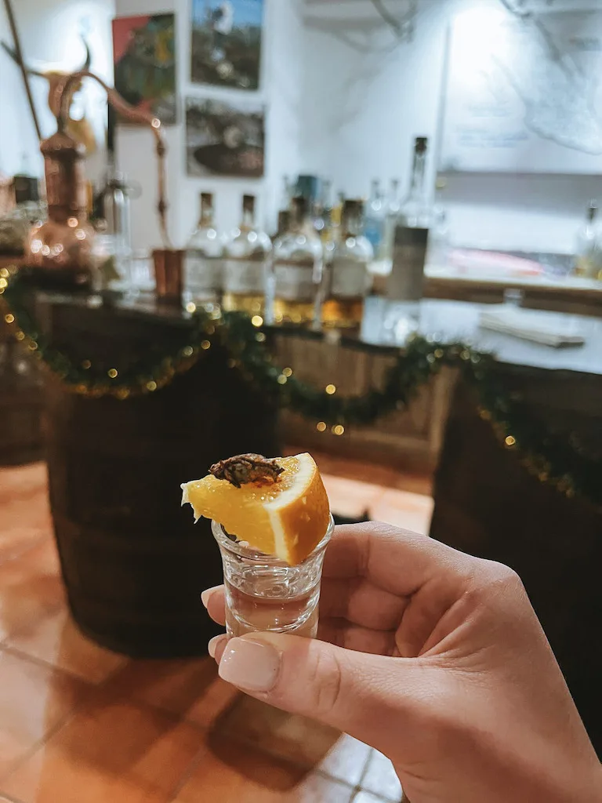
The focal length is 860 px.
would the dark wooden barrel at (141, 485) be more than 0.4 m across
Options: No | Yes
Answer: Yes
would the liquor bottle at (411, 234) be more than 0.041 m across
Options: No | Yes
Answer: Yes
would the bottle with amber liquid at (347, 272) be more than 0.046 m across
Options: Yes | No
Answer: Yes
